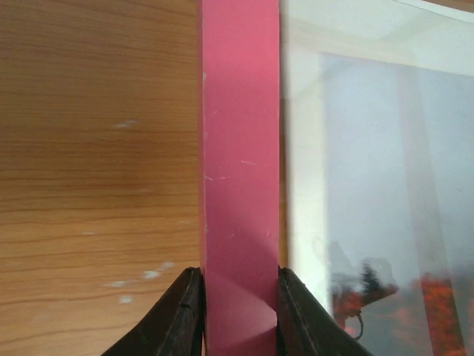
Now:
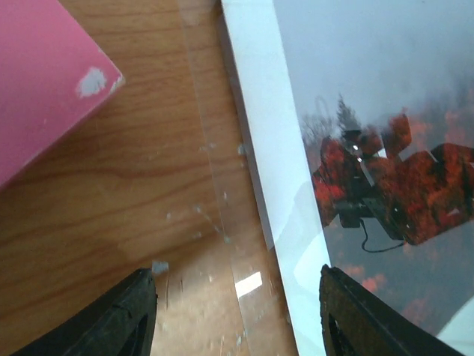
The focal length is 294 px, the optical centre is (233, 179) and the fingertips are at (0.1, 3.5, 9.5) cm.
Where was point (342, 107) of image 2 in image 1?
[367, 269]
